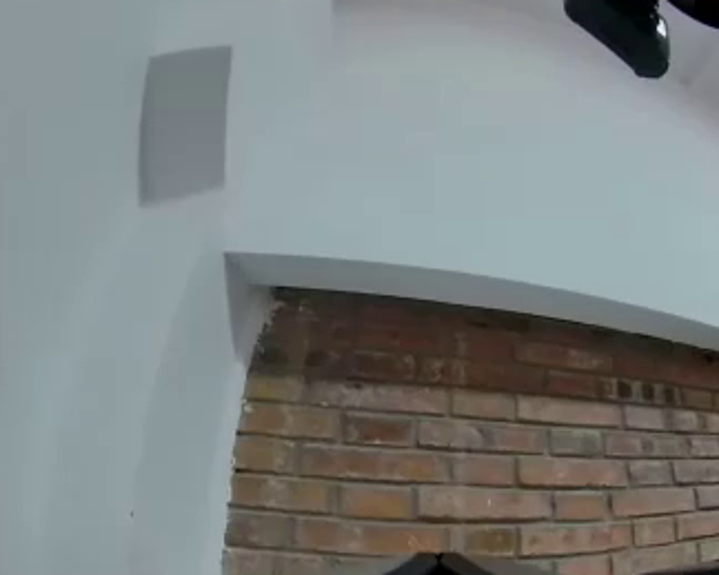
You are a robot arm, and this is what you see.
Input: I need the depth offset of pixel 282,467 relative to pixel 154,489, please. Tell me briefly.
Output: 15.6 cm behind.
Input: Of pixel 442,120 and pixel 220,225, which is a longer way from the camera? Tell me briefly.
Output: Pixel 442,120, it's more distant.
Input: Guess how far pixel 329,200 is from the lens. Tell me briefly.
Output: Depth: 56.6 cm.
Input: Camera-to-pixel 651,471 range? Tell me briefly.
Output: Estimated at 41.8 cm.
